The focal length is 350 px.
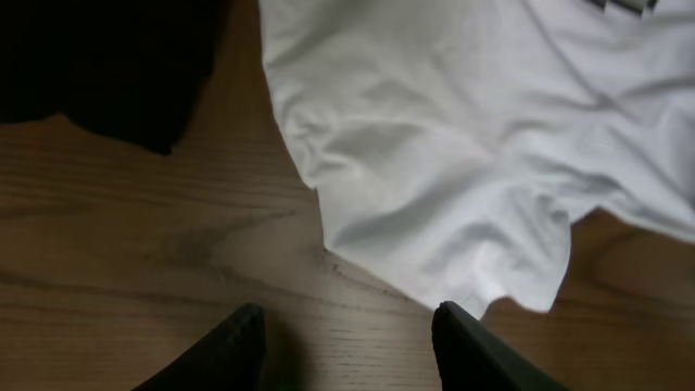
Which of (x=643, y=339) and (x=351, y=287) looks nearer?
(x=351, y=287)

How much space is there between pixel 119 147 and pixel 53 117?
1.72 inches

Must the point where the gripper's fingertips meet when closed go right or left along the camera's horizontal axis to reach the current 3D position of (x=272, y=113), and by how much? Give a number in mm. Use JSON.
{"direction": "left", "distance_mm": 51}

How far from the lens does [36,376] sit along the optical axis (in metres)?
0.275

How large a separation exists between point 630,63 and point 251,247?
0.956 feet

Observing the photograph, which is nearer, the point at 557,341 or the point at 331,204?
the point at 331,204

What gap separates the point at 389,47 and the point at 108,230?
232mm

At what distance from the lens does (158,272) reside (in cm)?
25.9

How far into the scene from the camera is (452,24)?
0.733 ft

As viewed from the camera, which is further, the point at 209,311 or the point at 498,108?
the point at 209,311

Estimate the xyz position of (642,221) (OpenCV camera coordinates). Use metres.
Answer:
(0.223, 0.019, 0.266)

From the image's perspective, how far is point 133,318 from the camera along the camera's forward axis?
267 mm

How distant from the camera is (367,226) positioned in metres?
0.255

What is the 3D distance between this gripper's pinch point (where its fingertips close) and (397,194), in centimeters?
16.3

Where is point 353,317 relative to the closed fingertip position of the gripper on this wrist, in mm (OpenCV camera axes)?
(4, 62, 181)

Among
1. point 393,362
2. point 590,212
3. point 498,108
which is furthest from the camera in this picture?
point 393,362

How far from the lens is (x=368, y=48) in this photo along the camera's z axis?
224mm

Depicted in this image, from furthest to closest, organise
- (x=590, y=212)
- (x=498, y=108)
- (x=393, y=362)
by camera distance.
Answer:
(x=393, y=362) → (x=590, y=212) → (x=498, y=108)

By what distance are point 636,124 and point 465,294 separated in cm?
17.3

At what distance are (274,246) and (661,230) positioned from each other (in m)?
0.297

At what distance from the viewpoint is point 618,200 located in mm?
261

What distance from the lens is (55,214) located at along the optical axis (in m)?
0.244

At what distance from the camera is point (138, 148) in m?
0.235

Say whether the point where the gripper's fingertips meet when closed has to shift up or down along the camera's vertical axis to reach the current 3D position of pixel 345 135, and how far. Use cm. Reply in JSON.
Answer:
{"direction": "up", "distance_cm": 7.4}

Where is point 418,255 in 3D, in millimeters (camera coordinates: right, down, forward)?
(51, 45, 263)

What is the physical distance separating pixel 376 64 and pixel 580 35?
0.136 m

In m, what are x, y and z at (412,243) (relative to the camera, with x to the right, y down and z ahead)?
(0.046, 0.035, 0.260)
